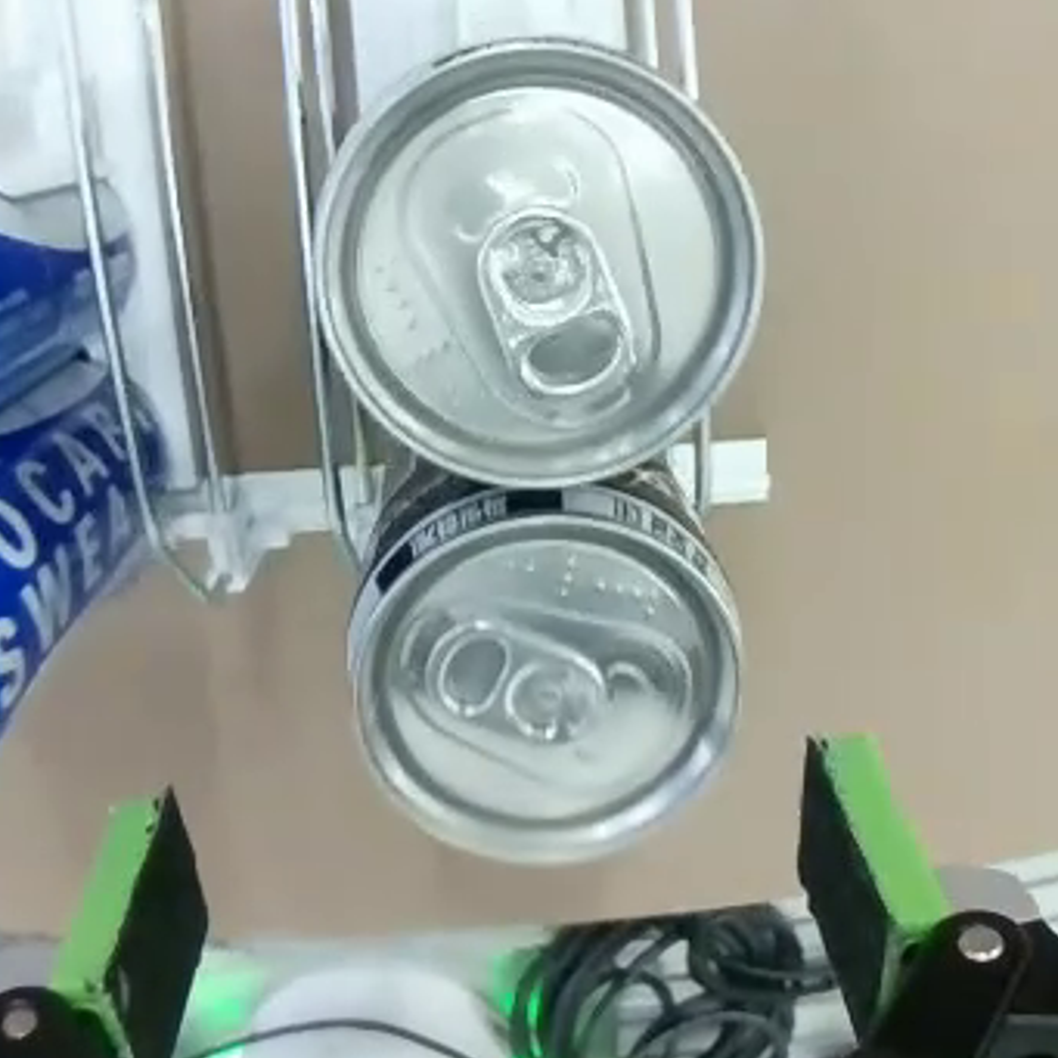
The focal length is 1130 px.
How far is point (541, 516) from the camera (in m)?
0.146
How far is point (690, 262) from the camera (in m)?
0.136
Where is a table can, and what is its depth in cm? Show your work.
Position in the image: (544, 637)
Edges: (352, 665), (739, 665)
Size in the image = 739 - 352 = 387 px
Real size ~ 5.3 cm
Distance = focal length * real size / size in the image = 1130 * 5.3 / 387 = 15.5 cm
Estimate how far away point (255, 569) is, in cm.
30.3
